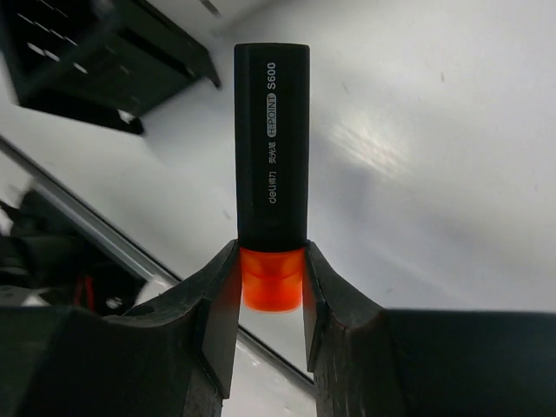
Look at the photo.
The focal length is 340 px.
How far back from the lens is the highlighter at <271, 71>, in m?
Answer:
That's 0.107 m.
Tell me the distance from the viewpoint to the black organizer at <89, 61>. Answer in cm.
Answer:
I'd estimate 23.2 cm.
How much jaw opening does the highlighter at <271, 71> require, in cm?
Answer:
Around 2.6 cm, I'd say.
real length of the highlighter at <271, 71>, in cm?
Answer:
Around 9.9 cm, longest side.
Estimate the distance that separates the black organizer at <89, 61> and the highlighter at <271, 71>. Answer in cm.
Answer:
I get 18.9 cm.
